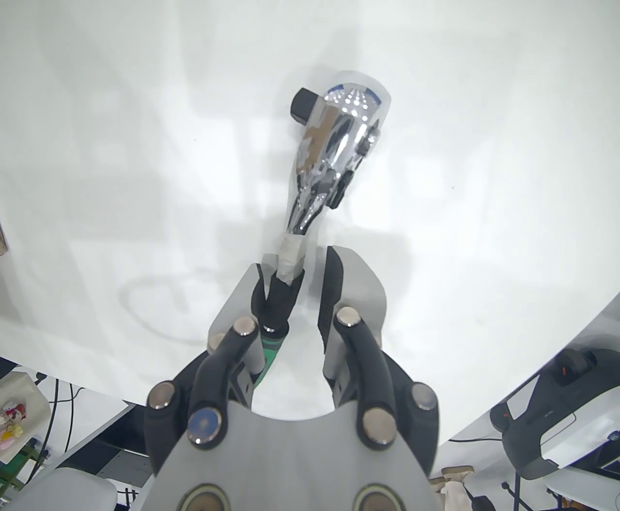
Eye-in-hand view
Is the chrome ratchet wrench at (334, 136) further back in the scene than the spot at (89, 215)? no
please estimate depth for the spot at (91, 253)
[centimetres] 14.2
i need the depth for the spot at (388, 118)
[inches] 3.6
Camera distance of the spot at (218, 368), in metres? 0.068
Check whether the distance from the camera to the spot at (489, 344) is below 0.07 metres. no
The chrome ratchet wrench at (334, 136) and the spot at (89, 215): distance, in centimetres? 14.3
